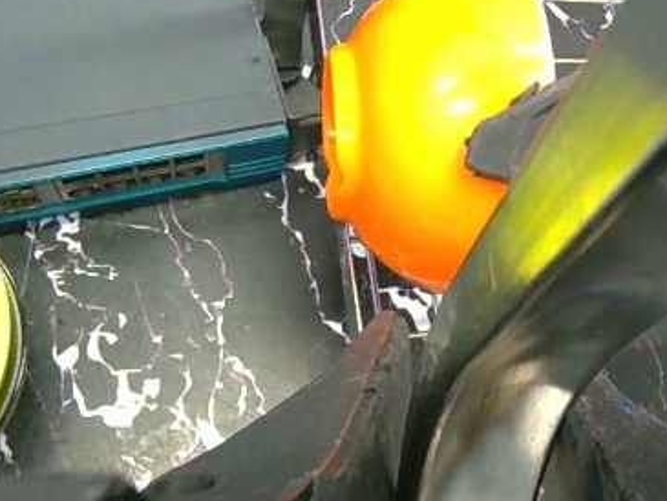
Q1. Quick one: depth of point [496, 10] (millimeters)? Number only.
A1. 222

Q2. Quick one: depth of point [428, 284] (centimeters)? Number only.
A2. 25.1

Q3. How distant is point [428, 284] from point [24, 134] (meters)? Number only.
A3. 0.168

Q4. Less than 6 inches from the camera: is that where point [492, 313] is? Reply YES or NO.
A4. YES

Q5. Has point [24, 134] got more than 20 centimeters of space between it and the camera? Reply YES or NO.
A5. YES

